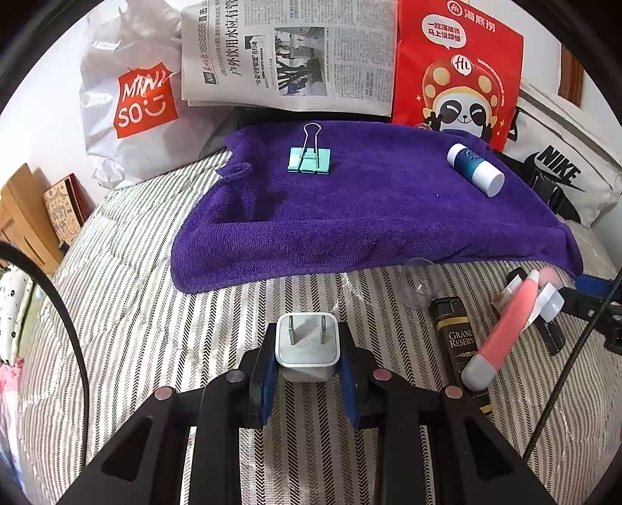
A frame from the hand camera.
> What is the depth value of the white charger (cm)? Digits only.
9.4
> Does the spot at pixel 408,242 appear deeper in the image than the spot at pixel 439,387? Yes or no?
yes
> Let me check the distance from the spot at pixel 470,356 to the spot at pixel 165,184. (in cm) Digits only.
34.4
